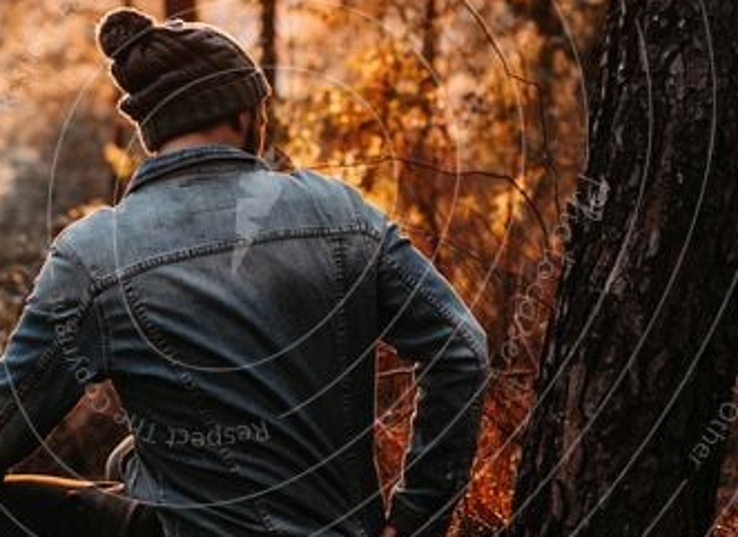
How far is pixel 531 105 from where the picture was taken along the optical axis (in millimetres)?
5732

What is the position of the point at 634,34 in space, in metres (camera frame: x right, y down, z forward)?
(0.73, -0.65, 3.18)

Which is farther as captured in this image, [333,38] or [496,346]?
[333,38]

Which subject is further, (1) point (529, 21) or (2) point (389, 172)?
(1) point (529, 21)

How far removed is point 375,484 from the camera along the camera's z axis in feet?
10.2

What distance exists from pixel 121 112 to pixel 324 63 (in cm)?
400

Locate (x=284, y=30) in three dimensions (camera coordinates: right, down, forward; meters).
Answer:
(-0.52, -1.43, 6.61)

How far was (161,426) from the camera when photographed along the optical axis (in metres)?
2.85

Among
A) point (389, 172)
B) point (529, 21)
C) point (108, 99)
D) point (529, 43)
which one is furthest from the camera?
point (108, 99)

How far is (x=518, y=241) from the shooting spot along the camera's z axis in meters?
4.59

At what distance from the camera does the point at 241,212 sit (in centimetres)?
284

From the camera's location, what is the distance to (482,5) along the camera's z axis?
24.7ft

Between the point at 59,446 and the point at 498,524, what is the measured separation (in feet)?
6.65

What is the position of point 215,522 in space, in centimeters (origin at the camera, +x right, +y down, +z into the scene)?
(-39, 65, 279)

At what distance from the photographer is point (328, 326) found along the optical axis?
2897 millimetres

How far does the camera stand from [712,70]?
123 inches

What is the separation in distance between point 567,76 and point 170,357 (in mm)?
4882

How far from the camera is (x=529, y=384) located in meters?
3.94

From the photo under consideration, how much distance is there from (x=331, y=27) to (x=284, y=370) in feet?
9.27

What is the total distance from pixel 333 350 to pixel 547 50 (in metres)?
4.88

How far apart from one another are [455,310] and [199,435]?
0.75 meters

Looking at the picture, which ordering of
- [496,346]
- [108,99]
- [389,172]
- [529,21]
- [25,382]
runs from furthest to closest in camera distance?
1. [108,99]
2. [529,21]
3. [389,172]
4. [496,346]
5. [25,382]

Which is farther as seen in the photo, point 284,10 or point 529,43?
point 529,43
